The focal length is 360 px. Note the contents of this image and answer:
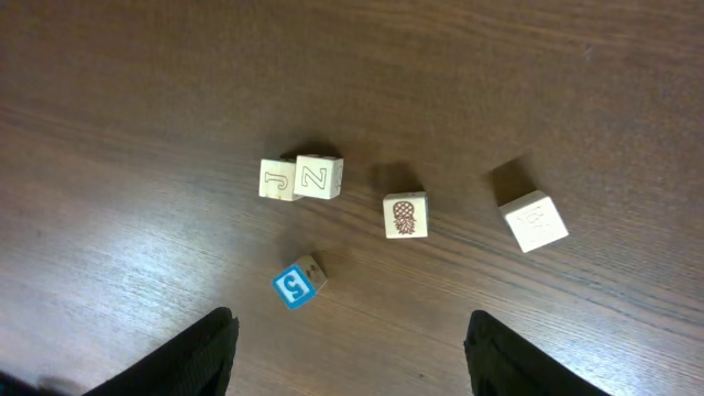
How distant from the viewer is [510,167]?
0.868 ft

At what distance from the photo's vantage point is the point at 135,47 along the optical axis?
32.9 centimetres

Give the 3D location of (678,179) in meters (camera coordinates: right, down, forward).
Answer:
(0.223, -0.012, 0.239)

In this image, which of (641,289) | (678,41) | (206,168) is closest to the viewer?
(678,41)

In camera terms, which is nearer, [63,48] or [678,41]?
[678,41]

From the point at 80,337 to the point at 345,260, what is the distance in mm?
335

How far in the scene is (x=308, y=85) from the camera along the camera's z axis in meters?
0.293

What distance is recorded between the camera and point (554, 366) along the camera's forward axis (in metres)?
0.064

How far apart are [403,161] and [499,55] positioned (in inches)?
4.03

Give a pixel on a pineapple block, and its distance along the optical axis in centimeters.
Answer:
[406,216], 25.8 centimeters

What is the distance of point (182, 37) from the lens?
1.036 ft

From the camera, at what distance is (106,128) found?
0.351 meters

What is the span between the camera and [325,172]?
269 millimetres

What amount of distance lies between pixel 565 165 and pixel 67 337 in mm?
537

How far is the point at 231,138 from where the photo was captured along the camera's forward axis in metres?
0.318

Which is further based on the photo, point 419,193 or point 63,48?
point 63,48

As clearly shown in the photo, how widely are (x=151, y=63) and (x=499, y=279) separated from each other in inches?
14.11

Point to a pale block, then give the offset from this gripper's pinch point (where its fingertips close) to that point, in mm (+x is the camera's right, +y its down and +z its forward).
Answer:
[535, 221], offset (124, -18, 141)

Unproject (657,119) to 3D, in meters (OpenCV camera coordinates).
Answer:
(0.207, -0.052, 0.238)
